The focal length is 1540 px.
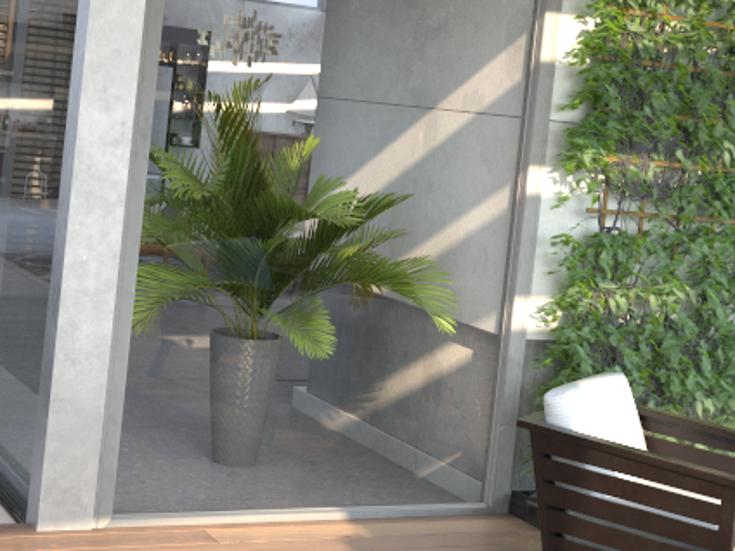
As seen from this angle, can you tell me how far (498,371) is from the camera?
657 centimetres

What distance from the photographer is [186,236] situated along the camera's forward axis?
5.85 m

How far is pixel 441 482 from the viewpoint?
6518mm

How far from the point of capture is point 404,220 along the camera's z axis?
20.5 feet

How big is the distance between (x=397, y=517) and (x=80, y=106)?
84.8 inches

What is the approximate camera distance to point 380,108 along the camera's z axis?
6135mm

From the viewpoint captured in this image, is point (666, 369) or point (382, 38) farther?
point (666, 369)

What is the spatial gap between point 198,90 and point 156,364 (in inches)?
41.2

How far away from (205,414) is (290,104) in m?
1.24

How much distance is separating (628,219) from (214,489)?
2.15 m

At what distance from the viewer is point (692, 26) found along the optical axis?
21.4 feet

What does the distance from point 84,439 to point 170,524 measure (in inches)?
19.8

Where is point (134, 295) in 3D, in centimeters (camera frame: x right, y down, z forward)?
(-86, 7, 575)

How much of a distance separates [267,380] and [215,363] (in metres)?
0.23

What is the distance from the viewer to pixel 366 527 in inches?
244

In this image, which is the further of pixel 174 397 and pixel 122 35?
pixel 174 397

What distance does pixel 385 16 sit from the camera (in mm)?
6084

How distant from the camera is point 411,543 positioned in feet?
19.8

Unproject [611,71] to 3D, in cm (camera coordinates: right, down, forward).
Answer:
(101, -84, 630)

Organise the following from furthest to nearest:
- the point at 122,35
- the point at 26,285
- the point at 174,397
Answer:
the point at 26,285, the point at 174,397, the point at 122,35

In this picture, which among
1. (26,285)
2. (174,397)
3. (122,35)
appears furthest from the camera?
(26,285)

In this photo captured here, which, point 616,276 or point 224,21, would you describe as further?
point 616,276

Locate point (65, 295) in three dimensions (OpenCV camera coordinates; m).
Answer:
(-1.09, 0.07, 5.61)
